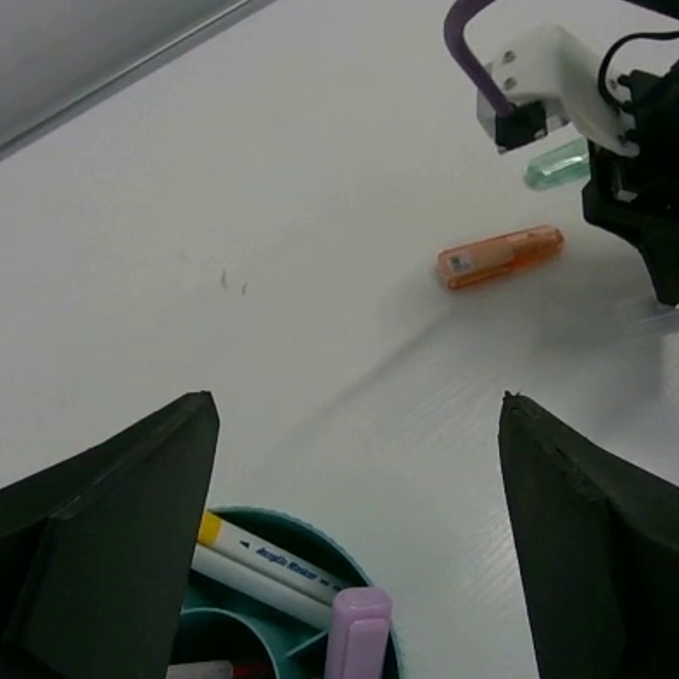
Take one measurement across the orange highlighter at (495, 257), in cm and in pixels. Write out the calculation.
True size ≈ 8.8 cm
Endpoints: (436, 274), (564, 239)
Size in the image = √((564 − 436)² + (274 − 239)²) = 133 px
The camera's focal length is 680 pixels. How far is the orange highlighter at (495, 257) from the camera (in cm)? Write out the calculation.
Depth = focal length × true size ÷ size in the image = 680 × 8.8 ÷ 133 = 45.0 cm
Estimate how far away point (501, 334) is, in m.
0.426
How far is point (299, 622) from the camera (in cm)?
30.3
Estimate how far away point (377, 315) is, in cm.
44.0
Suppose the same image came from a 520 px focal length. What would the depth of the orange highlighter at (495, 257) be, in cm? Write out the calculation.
Depth = focal length × true size ÷ size in the image = 520 × 8.8 ÷ 133 = 34.4 cm
